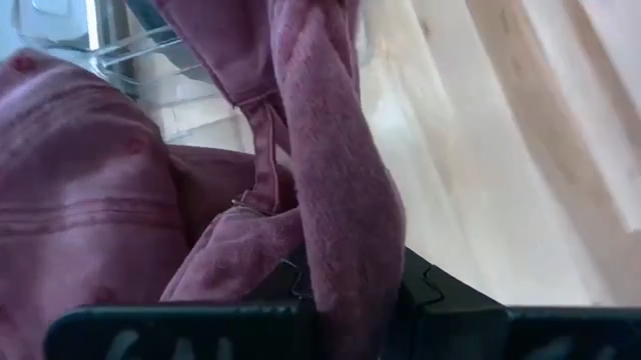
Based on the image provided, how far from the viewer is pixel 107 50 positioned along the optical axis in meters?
0.32

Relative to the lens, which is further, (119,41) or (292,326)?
(119,41)

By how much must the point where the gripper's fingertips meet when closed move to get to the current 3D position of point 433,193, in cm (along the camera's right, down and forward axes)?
(7.8, -1.1, 15.1)

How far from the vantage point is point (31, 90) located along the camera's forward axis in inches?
5.47

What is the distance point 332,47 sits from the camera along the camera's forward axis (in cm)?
7.8

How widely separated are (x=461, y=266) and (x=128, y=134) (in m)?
0.23

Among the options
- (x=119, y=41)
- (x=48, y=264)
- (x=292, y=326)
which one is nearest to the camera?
(x=292, y=326)

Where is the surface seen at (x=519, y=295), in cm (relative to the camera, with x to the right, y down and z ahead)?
(14.5, 8.3, 23.8)

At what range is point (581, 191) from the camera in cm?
24.6

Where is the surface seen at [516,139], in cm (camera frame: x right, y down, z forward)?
(15.6, -3.5, 26.0)

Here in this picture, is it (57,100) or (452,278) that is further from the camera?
(57,100)

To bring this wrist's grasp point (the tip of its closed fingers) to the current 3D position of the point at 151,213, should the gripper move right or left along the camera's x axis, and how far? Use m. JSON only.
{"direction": "left", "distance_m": 0.086}

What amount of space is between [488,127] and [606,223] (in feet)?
0.36

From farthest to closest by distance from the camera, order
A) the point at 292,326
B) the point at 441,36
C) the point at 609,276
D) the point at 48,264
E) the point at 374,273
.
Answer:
the point at 441,36, the point at 609,276, the point at 48,264, the point at 374,273, the point at 292,326

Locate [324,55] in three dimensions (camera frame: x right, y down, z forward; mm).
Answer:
(0, -30, 76)

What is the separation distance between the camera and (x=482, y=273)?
0.800ft

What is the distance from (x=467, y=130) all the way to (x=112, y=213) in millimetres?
252

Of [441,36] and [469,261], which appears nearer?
[469,261]

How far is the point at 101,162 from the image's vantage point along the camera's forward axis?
144 millimetres

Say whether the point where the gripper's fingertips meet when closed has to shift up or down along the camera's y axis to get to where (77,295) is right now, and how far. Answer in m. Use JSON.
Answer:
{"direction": "down", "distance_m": 0.024}

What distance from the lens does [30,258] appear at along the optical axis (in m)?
0.13

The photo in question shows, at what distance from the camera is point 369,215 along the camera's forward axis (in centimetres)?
6.9

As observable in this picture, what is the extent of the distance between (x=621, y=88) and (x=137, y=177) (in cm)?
34.9

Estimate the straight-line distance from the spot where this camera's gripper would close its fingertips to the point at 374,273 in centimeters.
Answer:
4.2

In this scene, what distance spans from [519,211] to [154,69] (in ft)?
1.15

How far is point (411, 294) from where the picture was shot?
62 mm

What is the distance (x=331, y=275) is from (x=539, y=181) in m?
0.25
